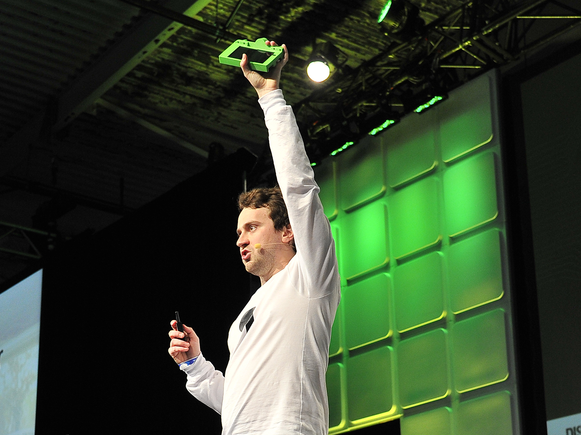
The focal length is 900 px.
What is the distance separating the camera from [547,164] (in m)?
4.89

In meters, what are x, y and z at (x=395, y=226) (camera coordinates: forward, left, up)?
(6.01, -0.70, -0.06)

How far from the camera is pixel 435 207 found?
571 centimetres

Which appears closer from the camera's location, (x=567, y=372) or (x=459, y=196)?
(x=567, y=372)

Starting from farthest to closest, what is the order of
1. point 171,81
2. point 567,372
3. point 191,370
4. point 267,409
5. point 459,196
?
point 171,81 → point 459,196 → point 567,372 → point 191,370 → point 267,409

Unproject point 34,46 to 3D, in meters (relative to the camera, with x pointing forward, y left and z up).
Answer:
(6.27, 1.80, 1.20)

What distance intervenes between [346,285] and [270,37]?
181 centimetres

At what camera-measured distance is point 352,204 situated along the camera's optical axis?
6445 millimetres

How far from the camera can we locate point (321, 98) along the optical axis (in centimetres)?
641

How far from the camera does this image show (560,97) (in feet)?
16.0

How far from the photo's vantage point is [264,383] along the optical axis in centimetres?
192

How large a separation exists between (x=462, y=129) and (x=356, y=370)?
1778mm

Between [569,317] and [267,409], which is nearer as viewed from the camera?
[267,409]

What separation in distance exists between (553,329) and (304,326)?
303 centimetres

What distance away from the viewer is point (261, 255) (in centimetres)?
211

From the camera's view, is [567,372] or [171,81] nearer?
[567,372]

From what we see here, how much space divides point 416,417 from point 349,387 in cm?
65

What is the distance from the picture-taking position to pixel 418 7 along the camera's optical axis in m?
5.62

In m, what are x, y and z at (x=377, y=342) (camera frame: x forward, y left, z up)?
(5.99, -0.58, -0.83)

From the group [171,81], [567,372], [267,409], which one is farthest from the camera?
[171,81]

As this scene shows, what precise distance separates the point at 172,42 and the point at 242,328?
176 inches

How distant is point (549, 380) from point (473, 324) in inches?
28.9

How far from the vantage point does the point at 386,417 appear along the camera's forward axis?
5.82 meters
